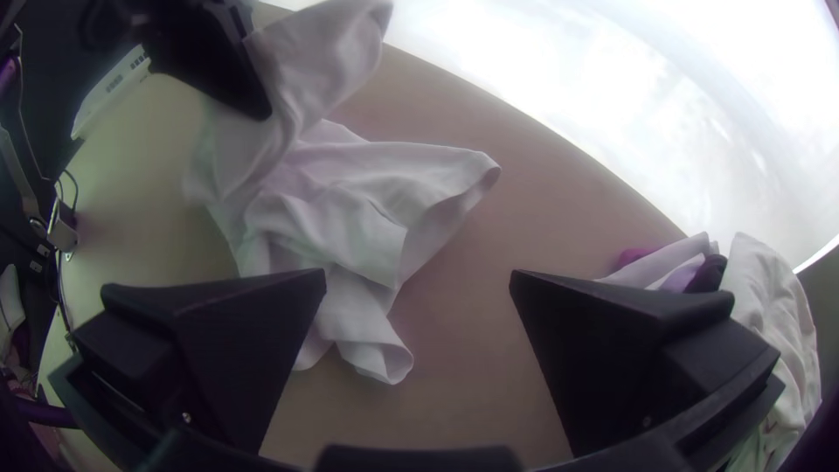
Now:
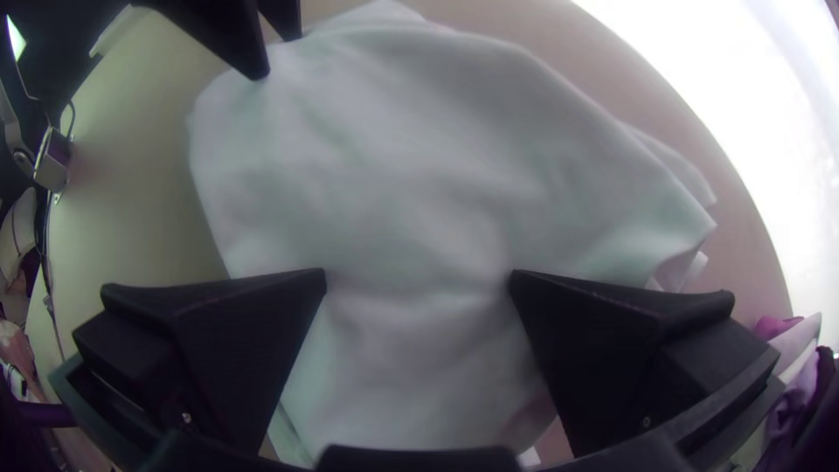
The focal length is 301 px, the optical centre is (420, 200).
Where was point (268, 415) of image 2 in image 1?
on the gripper
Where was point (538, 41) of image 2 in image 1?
[392, 103]
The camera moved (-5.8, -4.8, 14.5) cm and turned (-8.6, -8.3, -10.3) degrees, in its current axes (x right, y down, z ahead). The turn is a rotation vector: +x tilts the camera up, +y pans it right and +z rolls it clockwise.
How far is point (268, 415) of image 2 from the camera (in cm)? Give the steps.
Same point in image 1: it moves with the camera, so can't triangulate
Depth by eye ≈ 6.1 cm
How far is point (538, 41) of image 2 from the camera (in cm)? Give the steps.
Same point in image 1: (392, 103)
Lens distortion: too large to triangulate
Depth by eye ≈ 22.4 cm
